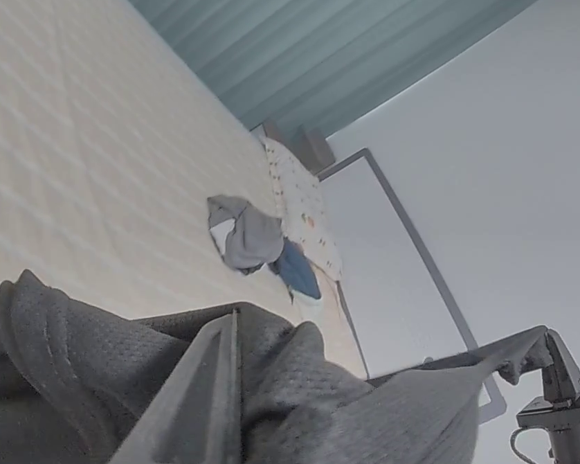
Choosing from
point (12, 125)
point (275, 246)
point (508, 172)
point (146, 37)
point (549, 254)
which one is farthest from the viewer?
point (508, 172)

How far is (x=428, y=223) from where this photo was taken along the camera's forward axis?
1642 mm

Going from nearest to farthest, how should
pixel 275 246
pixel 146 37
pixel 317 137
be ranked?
pixel 275 246 → pixel 146 37 → pixel 317 137

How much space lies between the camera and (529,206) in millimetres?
1405

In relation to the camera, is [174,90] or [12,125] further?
[174,90]

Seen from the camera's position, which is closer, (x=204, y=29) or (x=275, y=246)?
(x=275, y=246)

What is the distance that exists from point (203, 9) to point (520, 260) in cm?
180.4

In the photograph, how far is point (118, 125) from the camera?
76.7 cm

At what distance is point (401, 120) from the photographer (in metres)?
2.022

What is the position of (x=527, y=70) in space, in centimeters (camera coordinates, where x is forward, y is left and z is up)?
(167.0, -134.2, 80.4)

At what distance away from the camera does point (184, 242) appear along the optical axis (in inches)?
32.42

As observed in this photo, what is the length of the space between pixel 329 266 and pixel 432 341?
0.533 metres

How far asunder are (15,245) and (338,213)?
1635 mm

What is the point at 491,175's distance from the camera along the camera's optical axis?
1568 mm

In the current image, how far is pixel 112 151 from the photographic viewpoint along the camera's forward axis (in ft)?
2.324

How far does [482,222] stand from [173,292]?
4.367ft

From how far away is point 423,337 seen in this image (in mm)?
1411

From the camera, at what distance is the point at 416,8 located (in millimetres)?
1715

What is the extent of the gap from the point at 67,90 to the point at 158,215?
0.346m

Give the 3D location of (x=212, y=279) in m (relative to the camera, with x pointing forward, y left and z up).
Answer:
(0.862, 0.183, -0.117)

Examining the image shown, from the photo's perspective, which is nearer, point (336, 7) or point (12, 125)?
point (12, 125)

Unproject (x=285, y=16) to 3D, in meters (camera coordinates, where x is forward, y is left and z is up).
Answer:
(1.608, 0.001, 1.080)

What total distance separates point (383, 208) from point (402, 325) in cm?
58.8
